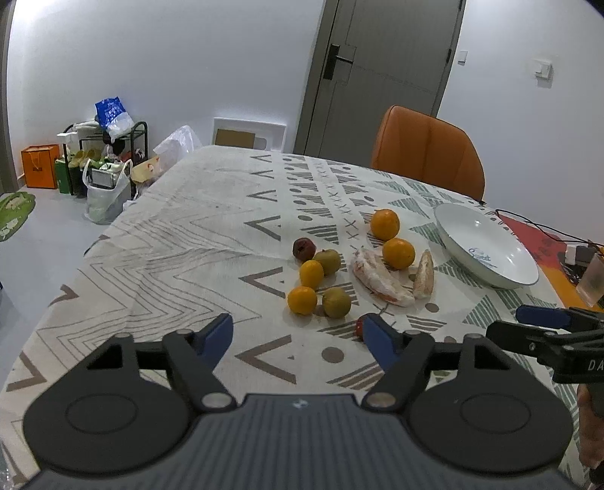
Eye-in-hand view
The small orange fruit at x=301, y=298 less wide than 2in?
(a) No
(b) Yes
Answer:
(b) Yes
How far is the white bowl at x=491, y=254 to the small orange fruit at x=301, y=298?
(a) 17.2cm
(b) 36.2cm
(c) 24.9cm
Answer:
(b) 36.2cm
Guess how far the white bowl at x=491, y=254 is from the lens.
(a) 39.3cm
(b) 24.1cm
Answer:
(a) 39.3cm
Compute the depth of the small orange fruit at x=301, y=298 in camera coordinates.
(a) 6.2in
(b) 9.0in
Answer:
(b) 9.0in
